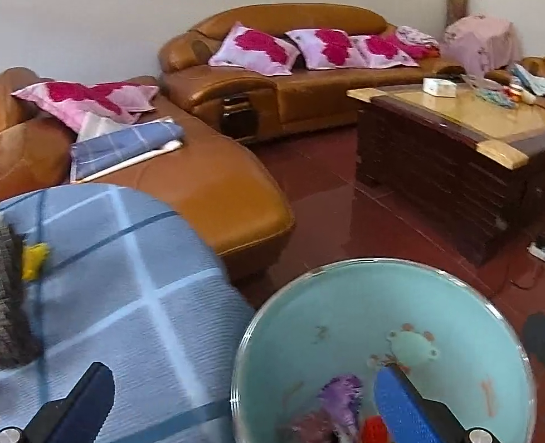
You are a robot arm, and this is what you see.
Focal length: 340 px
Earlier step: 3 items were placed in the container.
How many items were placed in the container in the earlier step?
3 items

Between the surface at (295,130) and the basin at (455,297), what's the distance? In millimetres, please. Answer in a sentence.
Going straight from the surface at (295,130) to the basin at (455,297) covers 1837 millimetres.

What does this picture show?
It shows a gripper's view of a living room, with seating and a low table behind a round container and a checked cloth.

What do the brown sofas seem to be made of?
They seem to be covered in leather or something that looks like it.

How much distance separates the camera from the basin at (455,297)? In millimetres, please. Answer in a sentence.
The basin at (455,297) appears at a camera distance of 260 millimetres.

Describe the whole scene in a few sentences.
A living room has brown sofas with pink and white cushions and a dark wooden table with a lighter top on a reddish floor. In the foreground are a blue checked cloth and a round, pale blue-green container with a few colourful items in it. Parts of a gripper show along the bottom edge.

What is the distance between the camera and the surface at (230,389)? In millimetres, please. Answer in a sentence.
The camera's distance to the surface at (230,389) comes out to 192 millimetres.

